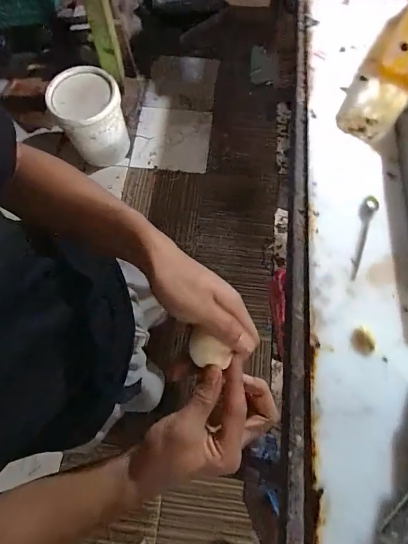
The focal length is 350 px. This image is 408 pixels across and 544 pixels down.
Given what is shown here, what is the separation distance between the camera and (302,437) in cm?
57.9

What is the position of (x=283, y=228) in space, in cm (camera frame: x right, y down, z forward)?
(29.5, -16.3, 129.6)

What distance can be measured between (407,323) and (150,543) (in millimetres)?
1243

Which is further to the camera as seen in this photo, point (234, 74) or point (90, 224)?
point (234, 74)

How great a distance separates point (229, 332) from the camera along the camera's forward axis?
327 mm

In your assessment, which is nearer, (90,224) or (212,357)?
(212,357)

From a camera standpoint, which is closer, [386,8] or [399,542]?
[399,542]

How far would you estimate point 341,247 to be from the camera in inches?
26.27

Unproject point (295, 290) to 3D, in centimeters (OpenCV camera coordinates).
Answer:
(17.0, 3.3, 66.1)

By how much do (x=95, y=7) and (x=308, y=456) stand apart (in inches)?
75.48

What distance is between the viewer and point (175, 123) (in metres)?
1.897

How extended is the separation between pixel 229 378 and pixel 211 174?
1.582m

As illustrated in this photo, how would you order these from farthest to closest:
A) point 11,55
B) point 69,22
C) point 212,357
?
1. point 11,55
2. point 69,22
3. point 212,357

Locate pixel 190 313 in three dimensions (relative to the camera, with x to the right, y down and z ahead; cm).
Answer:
(-1.2, 3.7, 32.5)

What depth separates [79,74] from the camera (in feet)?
4.925

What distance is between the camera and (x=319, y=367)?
0.604 metres

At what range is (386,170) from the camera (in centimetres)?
72.3

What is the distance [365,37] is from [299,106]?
0.815 ft

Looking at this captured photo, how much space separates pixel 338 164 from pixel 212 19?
5.681ft

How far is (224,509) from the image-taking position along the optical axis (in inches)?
52.78

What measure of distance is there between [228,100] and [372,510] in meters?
1.898

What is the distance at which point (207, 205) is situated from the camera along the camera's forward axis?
1.778 m

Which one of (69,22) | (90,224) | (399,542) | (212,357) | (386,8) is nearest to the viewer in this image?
(212,357)
